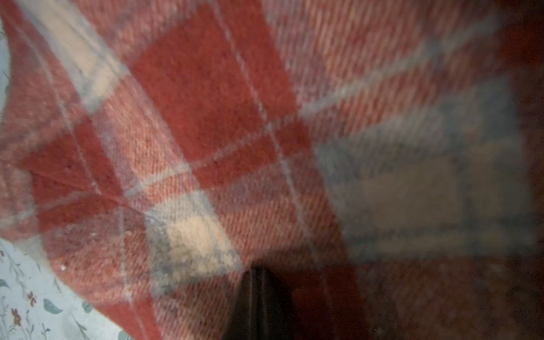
Q1. Determine whether pixel column 409, row 50 or pixel column 72, row 100 is closer to the camera.
A1. Pixel column 409, row 50

Q2. What distance is the plaid cloth at column 198, row 114 from the camera at?
A2. Roughly 0.078 m

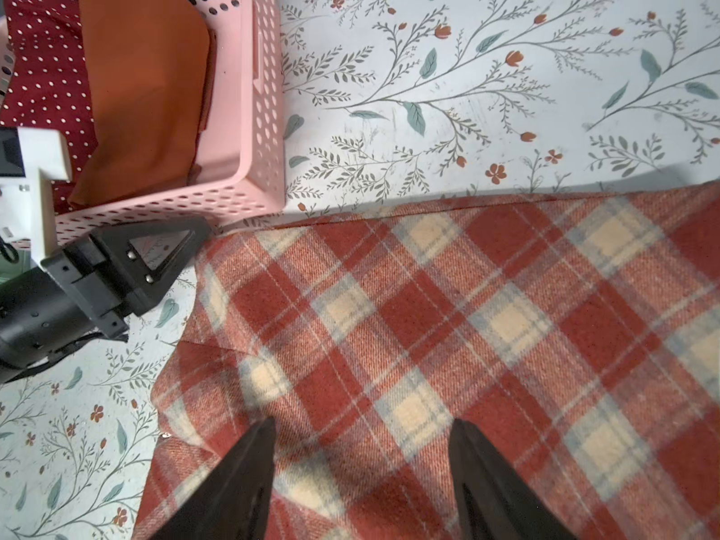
Q3. What distance is the plaid skirt at column 484, row 327 from the camera at?
A3. Roughly 0.252 m

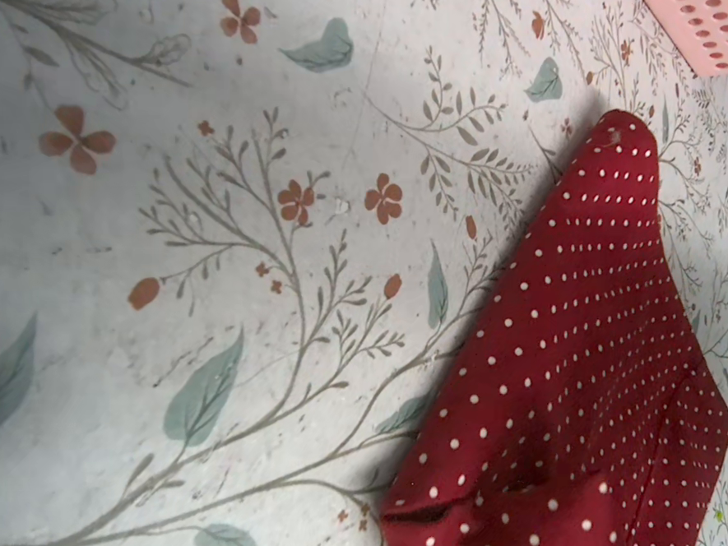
Q4. What distance is pixel column 684, row 426 from the camera at?
A4. Roughly 0.350 m

